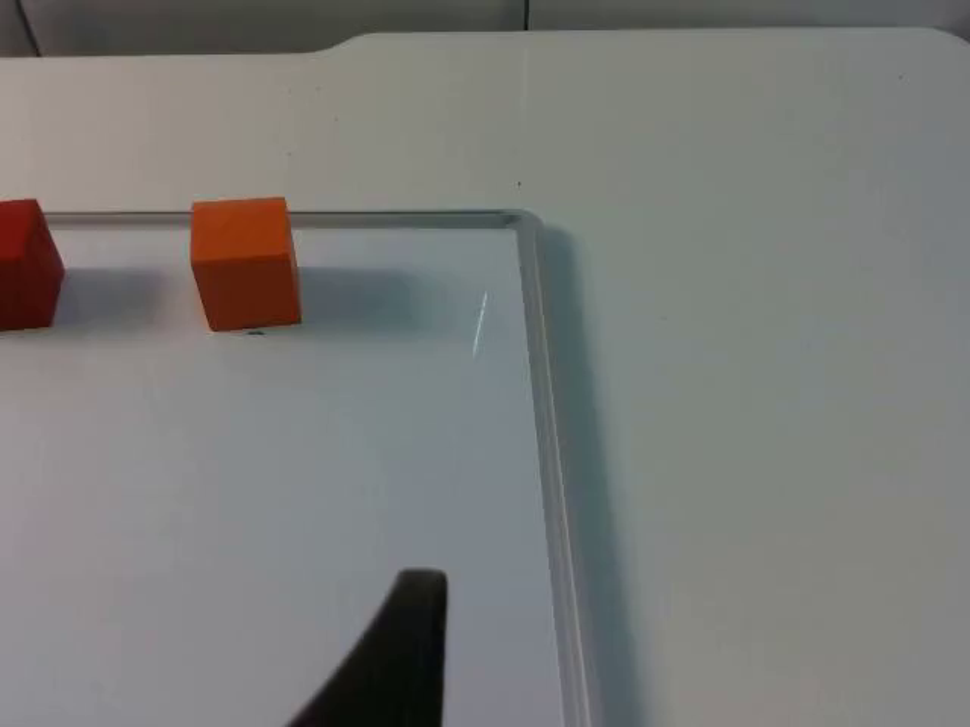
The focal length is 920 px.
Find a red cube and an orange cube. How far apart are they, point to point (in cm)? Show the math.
Red cube: pixel (32, 268), depth ≈ 48.3 cm
Orange cube: pixel (244, 261), depth ≈ 46.8 cm
Difference across the image ≈ 11.3 cm
Depth difference = 48.3 − 46.8 = 1.5 cm
Distance = √(difference across the image² + depth difference²) = √(11.3² + 1.5²) = 11.4 cm
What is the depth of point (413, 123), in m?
0.655
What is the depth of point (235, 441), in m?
0.456
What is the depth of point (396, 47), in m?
0.723
